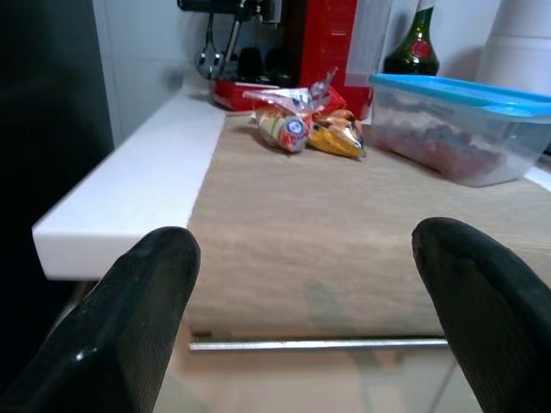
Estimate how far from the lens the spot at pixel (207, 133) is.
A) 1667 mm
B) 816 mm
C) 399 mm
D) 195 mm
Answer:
C) 399 mm
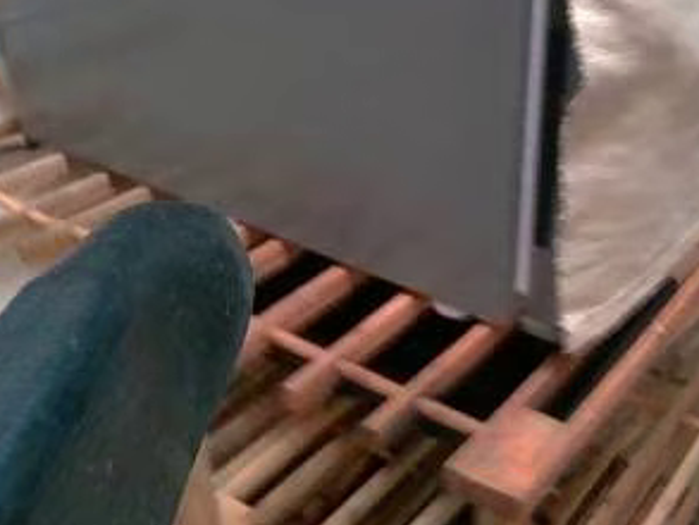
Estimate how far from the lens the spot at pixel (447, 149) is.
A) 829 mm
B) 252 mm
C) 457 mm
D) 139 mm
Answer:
C) 457 mm
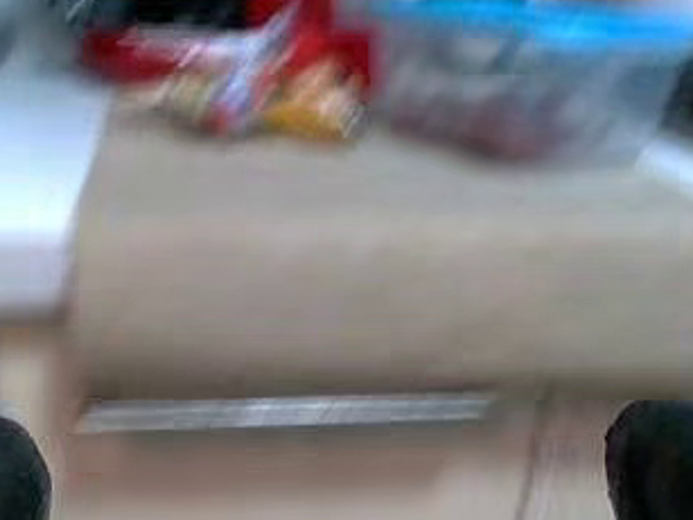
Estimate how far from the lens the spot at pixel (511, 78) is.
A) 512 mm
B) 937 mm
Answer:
A) 512 mm
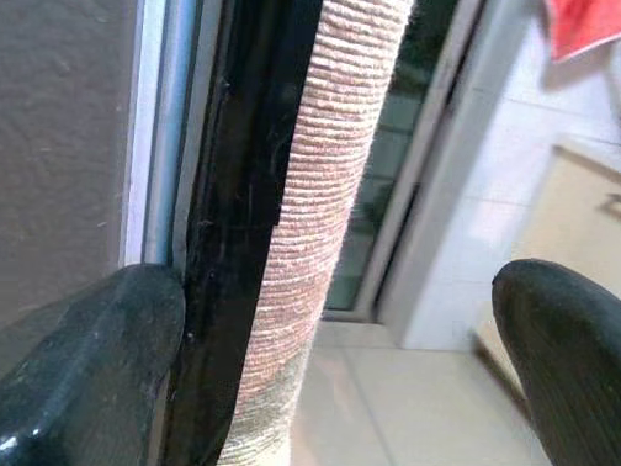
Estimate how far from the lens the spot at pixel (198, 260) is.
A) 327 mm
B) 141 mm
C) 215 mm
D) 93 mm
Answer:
D) 93 mm
